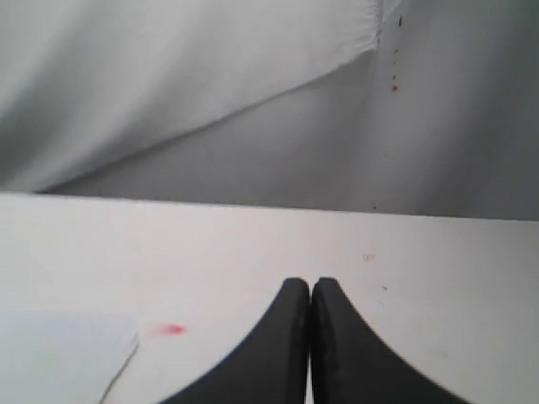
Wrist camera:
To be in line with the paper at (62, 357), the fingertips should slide 20.5 cm to the left.
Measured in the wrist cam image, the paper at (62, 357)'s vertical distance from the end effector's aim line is 19.0 cm down.
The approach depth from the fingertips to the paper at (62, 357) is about 23.5 cm.
